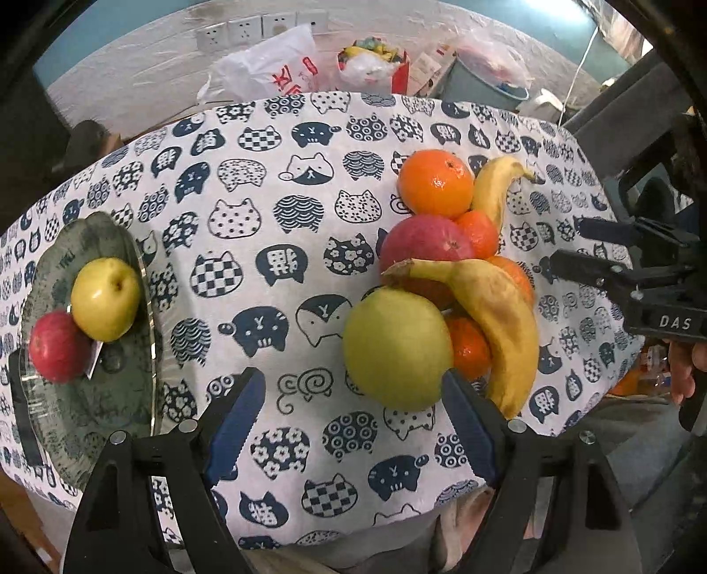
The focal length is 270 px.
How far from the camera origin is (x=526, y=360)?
149 millimetres

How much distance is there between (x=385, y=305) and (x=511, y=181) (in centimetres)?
22.4

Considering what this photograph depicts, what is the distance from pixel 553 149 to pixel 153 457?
522 mm

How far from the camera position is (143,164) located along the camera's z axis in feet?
0.629

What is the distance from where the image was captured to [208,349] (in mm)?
165

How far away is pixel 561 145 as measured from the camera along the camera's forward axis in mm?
294

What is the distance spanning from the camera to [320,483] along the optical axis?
0.160 meters

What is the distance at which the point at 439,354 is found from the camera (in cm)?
14.5

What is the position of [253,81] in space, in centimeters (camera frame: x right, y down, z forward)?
(-22.0, -48.3, 43.0)

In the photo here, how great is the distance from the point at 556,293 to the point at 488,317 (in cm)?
18.6

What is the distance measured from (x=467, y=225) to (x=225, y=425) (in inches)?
8.50

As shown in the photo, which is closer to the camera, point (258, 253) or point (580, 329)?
point (258, 253)

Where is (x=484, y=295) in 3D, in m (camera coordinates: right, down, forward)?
(0.075, -0.001, 0.141)

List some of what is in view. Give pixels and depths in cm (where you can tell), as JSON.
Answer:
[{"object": "grey bucket", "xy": [480, 83], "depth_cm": 47.4}, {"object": "spotted banana", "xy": [499, 318], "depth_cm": 14.2}, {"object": "cat-print tablecloth", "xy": [286, 211], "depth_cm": 20.6}, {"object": "green apple", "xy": [398, 348], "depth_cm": 14.1}, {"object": "table stand plastic bags", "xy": [275, 66]}, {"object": "red apple", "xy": [55, 346]}]

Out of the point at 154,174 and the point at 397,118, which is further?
the point at 397,118

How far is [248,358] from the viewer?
171 millimetres

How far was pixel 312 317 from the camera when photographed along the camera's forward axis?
19.3 centimetres

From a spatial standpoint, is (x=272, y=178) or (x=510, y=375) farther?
(x=272, y=178)
